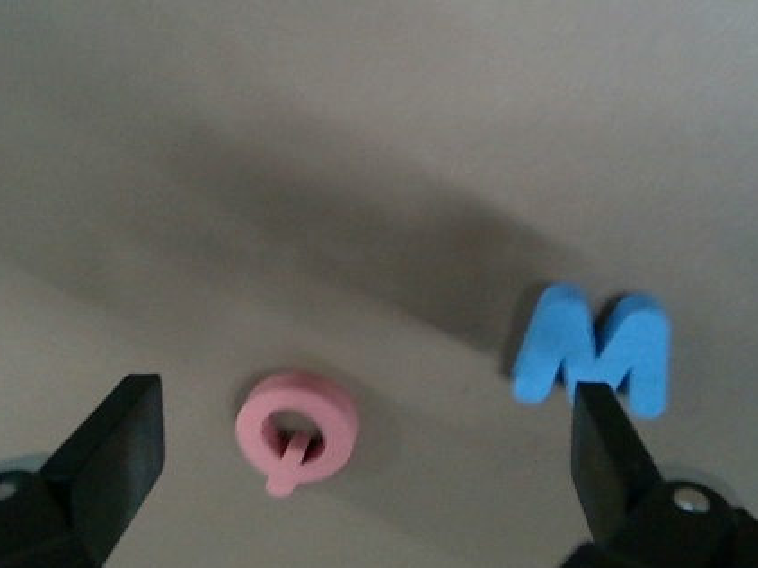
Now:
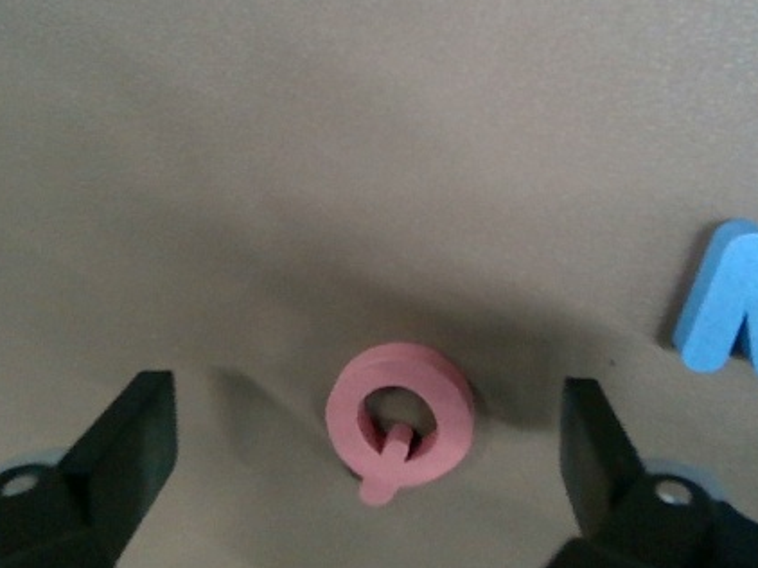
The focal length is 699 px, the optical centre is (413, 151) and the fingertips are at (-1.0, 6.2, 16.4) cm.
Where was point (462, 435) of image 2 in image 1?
[345, 446]
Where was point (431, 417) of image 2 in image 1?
[320, 433]
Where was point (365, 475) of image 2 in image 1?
[269, 473]
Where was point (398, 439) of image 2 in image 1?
[296, 448]
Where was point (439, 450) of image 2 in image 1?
[327, 456]
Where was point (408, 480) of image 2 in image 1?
[304, 478]
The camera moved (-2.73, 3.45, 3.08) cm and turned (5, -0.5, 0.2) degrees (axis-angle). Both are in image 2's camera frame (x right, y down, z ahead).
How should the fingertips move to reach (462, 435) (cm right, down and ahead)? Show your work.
Same point in image 1: (345, 446)
Lens distortion: small
With the camera's turn undone = (345, 446) rotated by (-5, 0.5, -0.2) degrees = (350, 521)
Parallax in x = 350 - 462 = -112 px
Pixels from centre = 350 - 413 = -63 px
Depth = (focal length * move right - pixels from centre * move ahead) / parallax = (699 * (-2.73) - (-63) * 3.08) / (-112) = (-1908.27 - (-194.04)) / (-112) = -1714.23 / (-112) = 15.3 cm
Right of the camera = (x - centre x) * depth / focal length = (462 - 413) * 15.3 / 699 = 1.1 cm
Down from the camera = (y - centre y) * depth / focal length = (435 - 151) * 15.3 / 699 = 6.2 cm
From the fingertips = (right, down, depth) - fingertips = (1.1, 6.2, 15.3) - (-1.0, 6.2, 16.4) = (2.1, 0.0, -1.1) cm
Between the fingers? maybe
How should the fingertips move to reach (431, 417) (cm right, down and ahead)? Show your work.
Same point in image 1: (320, 433)
Lens distortion: small
With the camera's turn undone = (320, 433) rotated by (-5, 0.5, -0.2) degrees = (324, 507)
Parallax in x = 324 - 431 = -107 px
Pixels from centre = 324 - 413 = -89 px
Depth = (focal length * move right - pixels from centre * move ahead) / parallax = (699 * (-2.73) - (-89) * 3.08) / (-107) = (-1908.27 - (-274.12)) / (-107) = -1634.15 / (-107) = 15.3 cm
Right of the camera = (x - centre x) * depth / focal length = (431 - 413) * 15.3 / 699 = 0.4 cm
Down from the camera = (y - centre y) * depth / focal length = (417 - 151) * 15.3 / 699 = 5.8 cm
From the fingertips = (right, down, depth) - fingertips = (0.4, 5.8, 15.3) - (-1.0, 6.2, 16.4) = (1.4, -0.4, -1.1) cm
Between the fingers? yes
